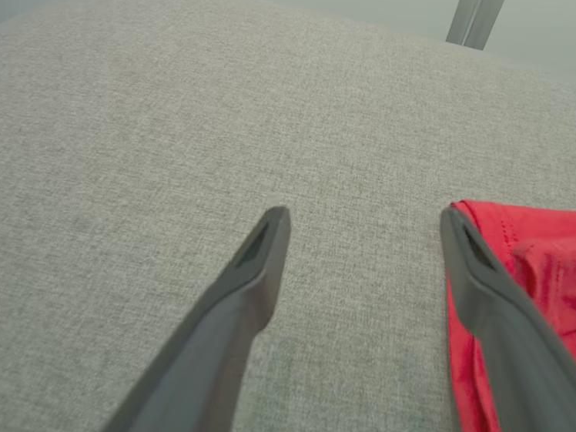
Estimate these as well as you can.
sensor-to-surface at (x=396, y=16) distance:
65.2 centimeters
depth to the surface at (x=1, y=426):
13.5 centimeters
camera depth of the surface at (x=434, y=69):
29.6 centimeters
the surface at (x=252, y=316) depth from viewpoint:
8.1 centimeters
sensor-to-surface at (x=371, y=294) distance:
15.9 centimeters
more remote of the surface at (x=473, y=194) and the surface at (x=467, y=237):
The surface at (x=473, y=194)
